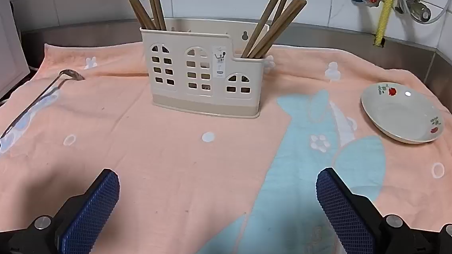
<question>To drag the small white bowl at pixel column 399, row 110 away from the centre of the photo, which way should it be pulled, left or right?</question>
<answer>Right</answer>
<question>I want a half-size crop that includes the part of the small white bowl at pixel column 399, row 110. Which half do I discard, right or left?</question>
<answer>Left</answer>
